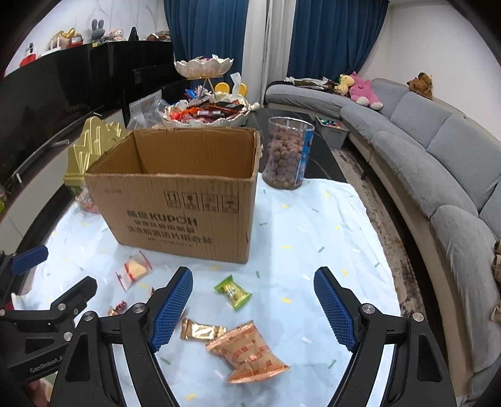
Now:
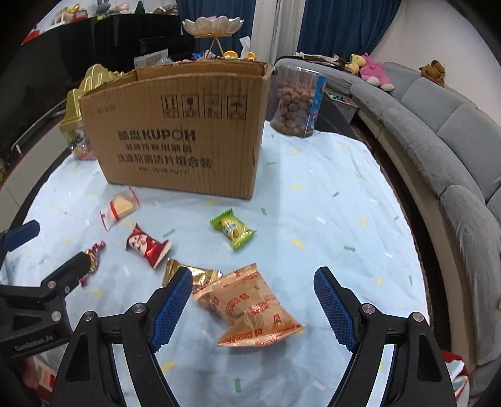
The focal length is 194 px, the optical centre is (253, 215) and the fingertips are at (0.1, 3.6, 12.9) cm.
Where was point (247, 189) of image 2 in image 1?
[243, 257]
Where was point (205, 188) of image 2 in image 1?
[207, 256]
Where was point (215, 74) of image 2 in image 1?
[210, 177]
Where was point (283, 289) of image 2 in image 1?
[274, 338]
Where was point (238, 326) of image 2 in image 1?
[241, 369]
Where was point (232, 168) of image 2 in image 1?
[229, 244]
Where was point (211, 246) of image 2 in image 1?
[216, 306]
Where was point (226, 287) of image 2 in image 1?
[231, 340]
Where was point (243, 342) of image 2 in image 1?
[246, 379]
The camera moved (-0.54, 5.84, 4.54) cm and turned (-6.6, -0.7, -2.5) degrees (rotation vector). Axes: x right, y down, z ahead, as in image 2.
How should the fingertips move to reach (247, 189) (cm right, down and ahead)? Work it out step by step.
Match in image 1: (243, 257)
Lens distortion: small
With the camera's turn undone = (243, 257) rotated by (6.6, 0.7, 2.5) degrees = (244, 234)
Shift in y = 234 - 189 = 45 px
Pixels from centre = 234 - 215 = 19 px
Depth = (focal length * move down - pixels from centre * move ahead) / shift = (194 * 5.84 - 19 * 4.54) / 45 = (1132.96 - 86.26) / 45 = 1046.7 / 45 = 23.3 cm
Right of the camera = (x - centre x) * depth / focal length = (247 - 253) * 23.3 / 194 = -0.7 cm
Down from the camera = (y - centre y) * depth / focal length = (189 - 215) * 23.3 / 194 = -3.1 cm
Offset = (right, down, depth) - fingertips = (-0.7, -3.1, 23.3) - (0.1, 3.6, 12.9) = (-0.8, -6.7, 10.4) cm
Between the fingers? no
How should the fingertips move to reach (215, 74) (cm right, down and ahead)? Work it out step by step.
Match in image 1: (210, 177)
Lens distortion: too large to triangulate
Depth: about 12.5 cm
Right of the camera: about -3.1 cm
Down from the camera: about -11.5 cm
Offset = (right, down, depth) - fingertips = (-3.1, -11.5, 12.5) - (0.1, 3.6, 12.9) = (-3.2, -15.1, -0.4) cm
Between the fingers? no
